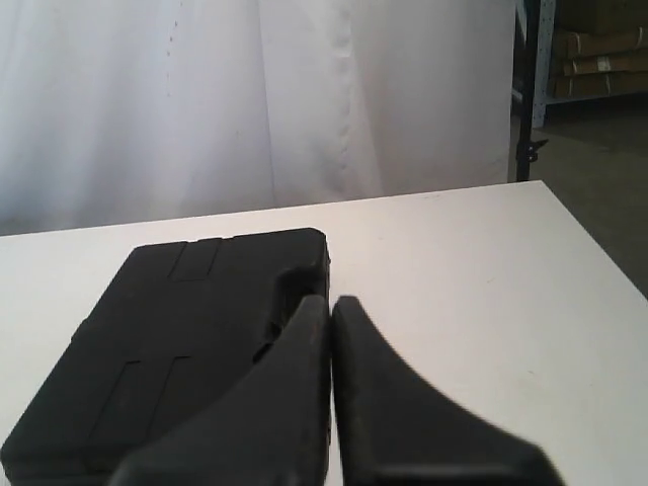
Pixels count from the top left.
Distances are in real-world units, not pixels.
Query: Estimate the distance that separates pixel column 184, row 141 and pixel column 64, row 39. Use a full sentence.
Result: A straight line from pixel column 184, row 141 to pixel column 64, row 39 would be 22.3 centimeters long.
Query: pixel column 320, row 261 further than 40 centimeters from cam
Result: yes
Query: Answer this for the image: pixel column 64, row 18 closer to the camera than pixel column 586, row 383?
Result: no
